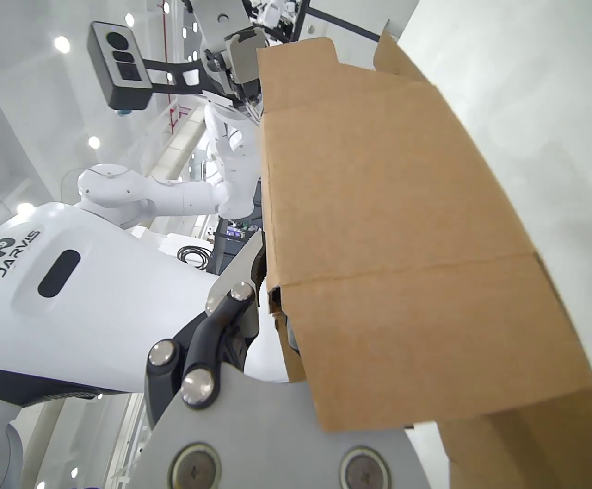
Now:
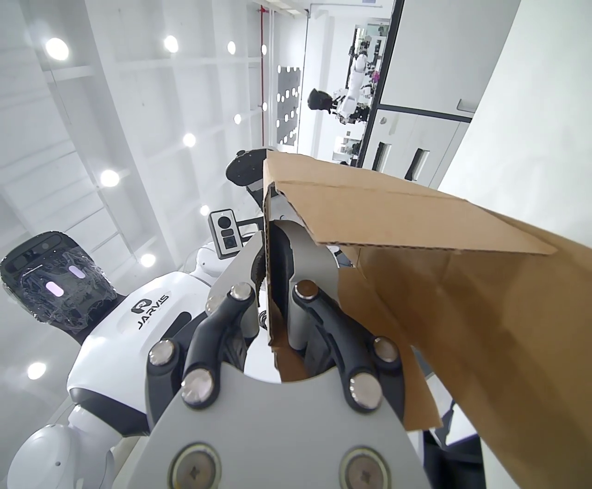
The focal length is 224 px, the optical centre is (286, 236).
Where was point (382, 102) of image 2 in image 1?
[311, 6]
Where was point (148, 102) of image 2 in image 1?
out of view
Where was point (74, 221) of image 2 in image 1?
out of view
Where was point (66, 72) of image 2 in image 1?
out of view
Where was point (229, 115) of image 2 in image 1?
[113, 14]
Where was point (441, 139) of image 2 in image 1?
[366, 63]
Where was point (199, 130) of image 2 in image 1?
[70, 32]
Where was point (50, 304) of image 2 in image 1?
out of view
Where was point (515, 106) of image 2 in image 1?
[446, 19]
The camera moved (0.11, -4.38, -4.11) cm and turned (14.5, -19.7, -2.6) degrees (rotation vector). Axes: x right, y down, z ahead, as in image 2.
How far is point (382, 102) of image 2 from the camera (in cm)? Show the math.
Same point in image 1: (311, 6)
Lens distortion: too large to triangulate
Depth by eye: about 70.9 cm
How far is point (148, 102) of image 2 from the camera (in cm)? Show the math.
Same point in image 1: out of view, so can't triangulate
Depth by eye: about 312.2 cm
